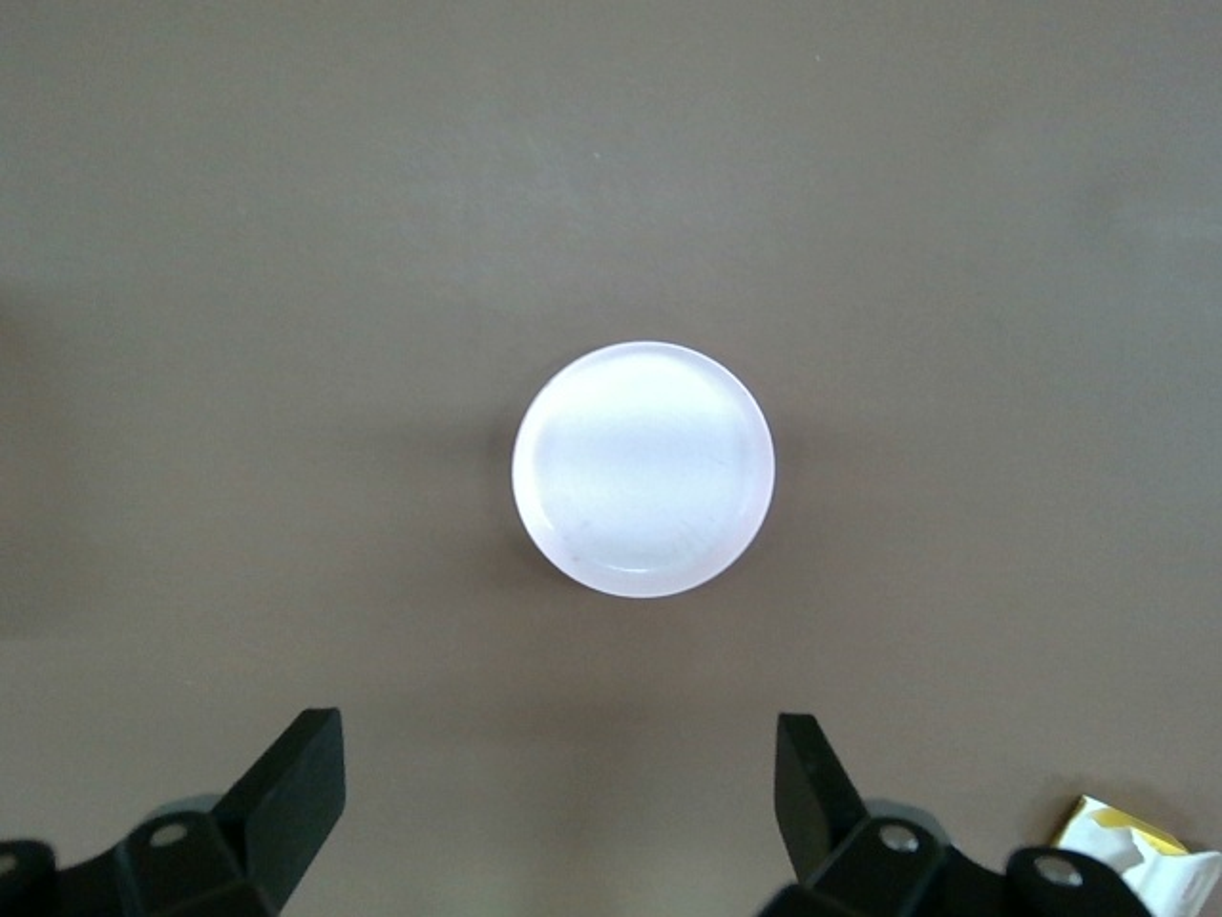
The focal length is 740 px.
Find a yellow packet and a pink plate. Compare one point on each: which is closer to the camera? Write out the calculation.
Yellow packet: pixel (1138, 853), depth: about 60.5 cm
Pink plate: pixel (646, 469), depth: about 53.6 cm
Comparison: 53.6 < 60.5
Answer: pink plate
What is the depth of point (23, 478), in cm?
52.0
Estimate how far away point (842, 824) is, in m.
0.113
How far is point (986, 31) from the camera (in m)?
0.491
